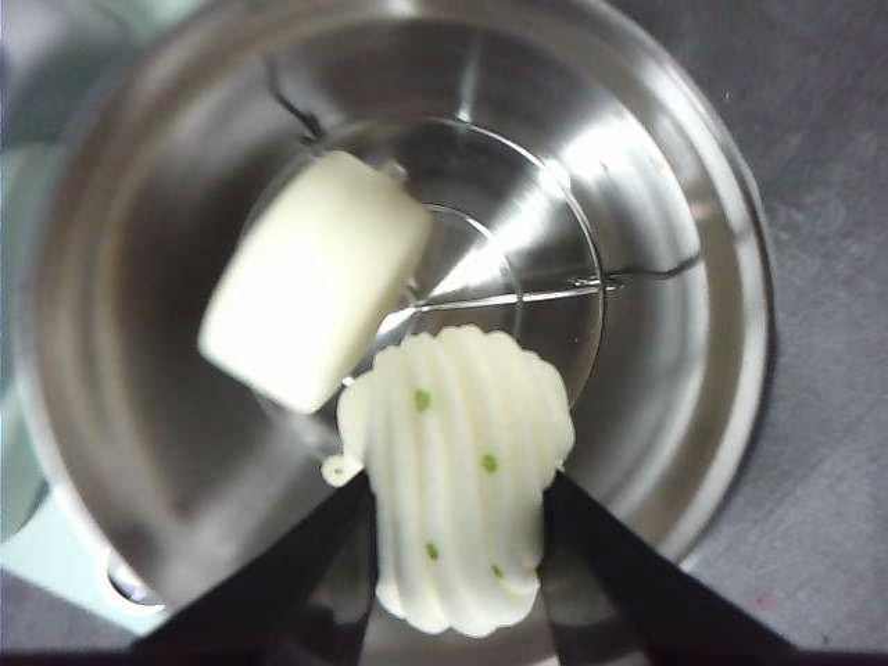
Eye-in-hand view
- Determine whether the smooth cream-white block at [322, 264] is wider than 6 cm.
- No.
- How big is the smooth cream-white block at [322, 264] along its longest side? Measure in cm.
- Approx. 6.1 cm.
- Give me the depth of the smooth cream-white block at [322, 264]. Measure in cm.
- Approx. 14.1 cm.
